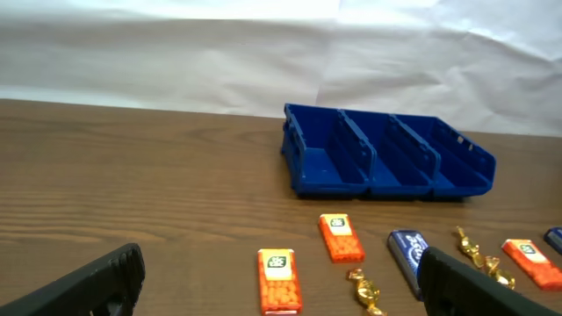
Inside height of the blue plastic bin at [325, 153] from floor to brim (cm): 8 centimetres
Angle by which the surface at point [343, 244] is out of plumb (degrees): 85°
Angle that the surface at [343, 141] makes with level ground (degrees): 86°
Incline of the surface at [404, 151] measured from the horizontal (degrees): 87°
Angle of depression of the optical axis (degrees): 31°
